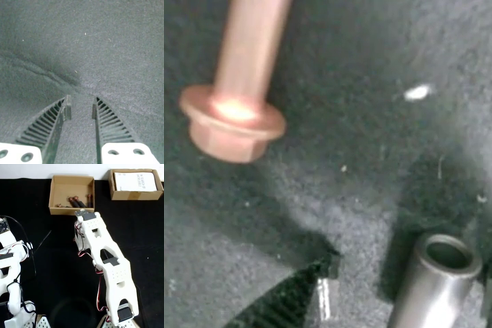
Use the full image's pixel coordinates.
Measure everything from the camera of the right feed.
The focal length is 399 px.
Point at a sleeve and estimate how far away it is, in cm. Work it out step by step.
Position in the image: (433, 297)
Edge pixels: (401, 282), (459, 311)
Span in the image = √((459 − 401)² + (311 − 282)²) = 65 px
Real span ≈ 2.0 cm
Distance from the camera = focal length × real span / span in the image = 399 × 2.0 / 65 = 12.3 cm
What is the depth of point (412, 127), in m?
0.11
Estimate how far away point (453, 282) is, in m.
0.12
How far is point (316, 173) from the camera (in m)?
0.12
